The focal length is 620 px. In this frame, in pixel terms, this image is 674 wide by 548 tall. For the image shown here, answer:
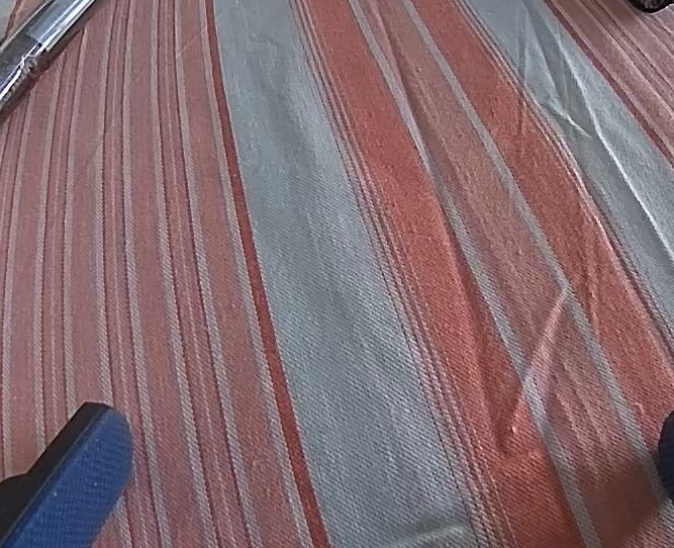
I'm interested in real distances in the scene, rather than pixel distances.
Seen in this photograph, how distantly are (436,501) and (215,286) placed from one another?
0.213ft

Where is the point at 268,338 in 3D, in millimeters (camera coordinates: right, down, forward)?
(-14, 13, 128)

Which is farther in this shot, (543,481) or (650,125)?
(650,125)

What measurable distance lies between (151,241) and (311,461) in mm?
65

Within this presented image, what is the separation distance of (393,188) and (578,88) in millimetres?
64

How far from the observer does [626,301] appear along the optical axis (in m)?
0.12

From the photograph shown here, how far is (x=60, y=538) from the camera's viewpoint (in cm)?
8.4

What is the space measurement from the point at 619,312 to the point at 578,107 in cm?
6.3

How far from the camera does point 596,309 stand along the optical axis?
0.12 metres

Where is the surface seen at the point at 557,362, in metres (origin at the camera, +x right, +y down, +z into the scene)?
(0.044, 0.018, 0.120)

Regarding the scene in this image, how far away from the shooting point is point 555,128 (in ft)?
0.50

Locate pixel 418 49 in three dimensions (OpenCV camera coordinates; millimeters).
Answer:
(24, -66, 174)

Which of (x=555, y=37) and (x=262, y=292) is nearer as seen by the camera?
(x=262, y=292)

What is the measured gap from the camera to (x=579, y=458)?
0.355ft

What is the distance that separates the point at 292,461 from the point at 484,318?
48mm

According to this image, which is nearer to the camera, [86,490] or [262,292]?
[86,490]

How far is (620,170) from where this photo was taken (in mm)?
144

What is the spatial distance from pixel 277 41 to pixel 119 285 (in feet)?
0.29

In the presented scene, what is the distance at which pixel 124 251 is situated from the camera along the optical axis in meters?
0.14

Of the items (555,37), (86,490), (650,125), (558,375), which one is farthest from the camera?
(555,37)

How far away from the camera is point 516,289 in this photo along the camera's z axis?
12.9cm

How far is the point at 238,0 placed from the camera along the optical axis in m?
0.19

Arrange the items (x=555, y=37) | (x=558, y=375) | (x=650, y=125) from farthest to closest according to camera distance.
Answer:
1. (x=555, y=37)
2. (x=650, y=125)
3. (x=558, y=375)
